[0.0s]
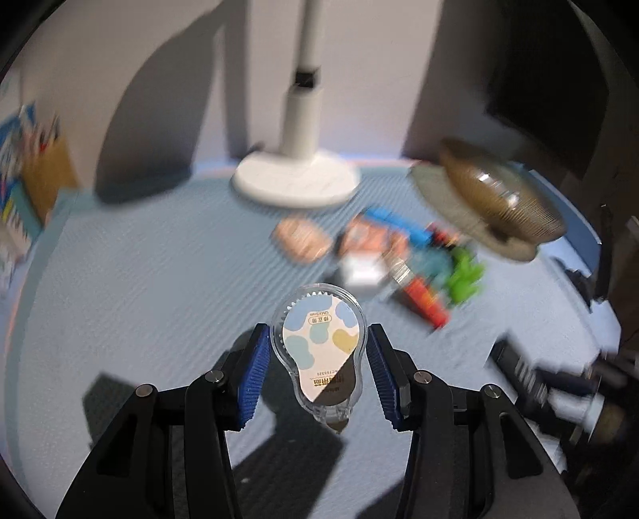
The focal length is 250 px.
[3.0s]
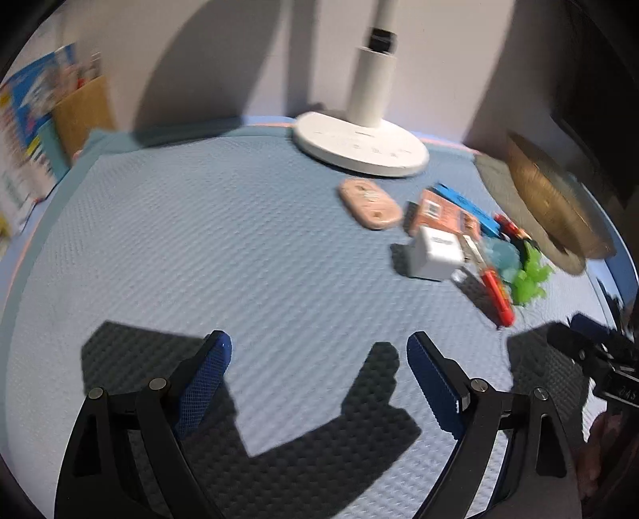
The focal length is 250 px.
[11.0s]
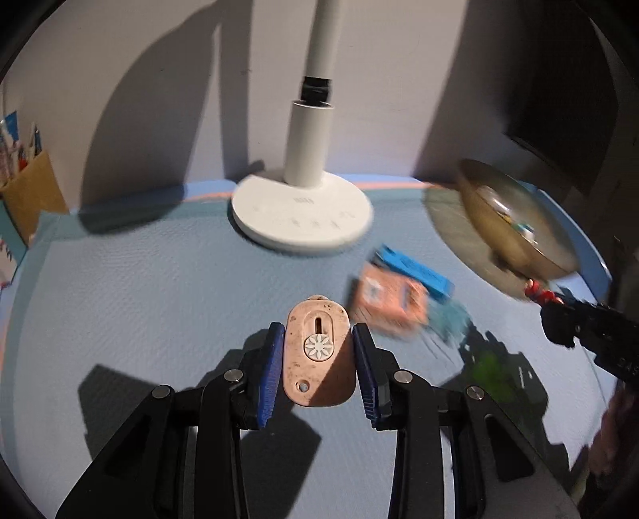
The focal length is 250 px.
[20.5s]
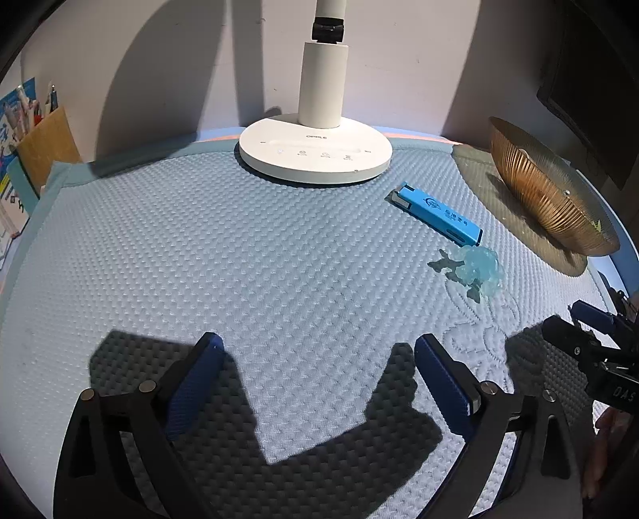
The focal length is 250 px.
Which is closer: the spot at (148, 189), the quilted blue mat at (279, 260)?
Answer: the quilted blue mat at (279, 260)
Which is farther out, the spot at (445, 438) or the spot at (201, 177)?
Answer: the spot at (201, 177)
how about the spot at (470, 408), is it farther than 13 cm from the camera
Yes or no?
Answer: no
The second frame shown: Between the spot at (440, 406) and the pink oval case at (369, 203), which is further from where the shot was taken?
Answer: the pink oval case at (369, 203)
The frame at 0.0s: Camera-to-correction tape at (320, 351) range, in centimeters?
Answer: 10.5 cm
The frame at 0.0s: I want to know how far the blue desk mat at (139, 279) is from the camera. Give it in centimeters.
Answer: 16.9 cm
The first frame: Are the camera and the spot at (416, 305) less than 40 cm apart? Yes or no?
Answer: yes
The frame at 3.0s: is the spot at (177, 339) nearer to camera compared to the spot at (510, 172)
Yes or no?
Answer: yes
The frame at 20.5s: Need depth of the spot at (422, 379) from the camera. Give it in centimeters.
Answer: 10.8 cm
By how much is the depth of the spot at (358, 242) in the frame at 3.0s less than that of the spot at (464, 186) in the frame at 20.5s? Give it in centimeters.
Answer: 6.0 cm
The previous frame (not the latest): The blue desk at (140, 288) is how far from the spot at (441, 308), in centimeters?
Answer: 26.3 cm
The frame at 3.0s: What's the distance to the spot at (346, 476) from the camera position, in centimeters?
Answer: 8.2 cm
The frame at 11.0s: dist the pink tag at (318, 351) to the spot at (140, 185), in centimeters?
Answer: 33.2 cm
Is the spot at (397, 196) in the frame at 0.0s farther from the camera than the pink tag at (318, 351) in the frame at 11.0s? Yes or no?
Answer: yes
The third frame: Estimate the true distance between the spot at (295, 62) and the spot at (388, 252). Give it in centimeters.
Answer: 25.0 cm
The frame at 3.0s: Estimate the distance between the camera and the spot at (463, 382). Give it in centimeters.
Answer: 6.9 cm
